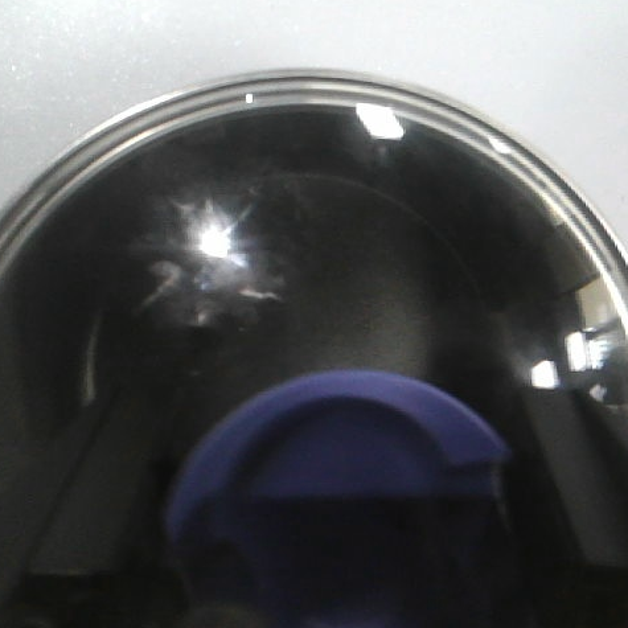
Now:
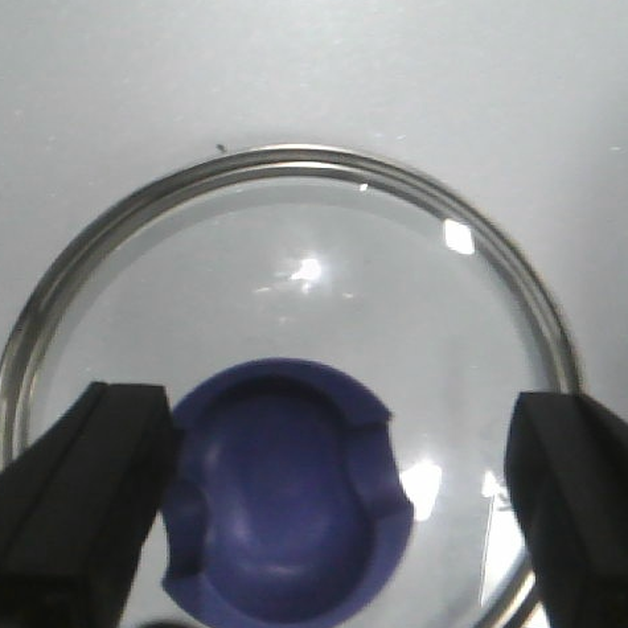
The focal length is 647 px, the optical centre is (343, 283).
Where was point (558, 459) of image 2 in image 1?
on the gripper
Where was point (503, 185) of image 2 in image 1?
out of view
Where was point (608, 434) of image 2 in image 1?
on the gripper
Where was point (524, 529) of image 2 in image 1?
on the gripper
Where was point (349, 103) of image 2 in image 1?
out of view
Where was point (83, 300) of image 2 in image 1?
out of view
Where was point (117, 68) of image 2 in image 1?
out of view
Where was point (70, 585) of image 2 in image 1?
on the gripper
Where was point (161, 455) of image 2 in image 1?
on the gripper
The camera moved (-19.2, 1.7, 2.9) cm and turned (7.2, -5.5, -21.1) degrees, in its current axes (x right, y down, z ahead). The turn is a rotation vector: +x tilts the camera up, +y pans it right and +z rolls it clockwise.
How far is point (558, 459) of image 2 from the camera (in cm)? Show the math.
Match in image 1: it moves with the camera, so can't triangulate
Depth: about 9.0 cm
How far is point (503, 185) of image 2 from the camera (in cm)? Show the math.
Match in image 1: out of view, so can't triangulate
Depth: about 20.2 cm
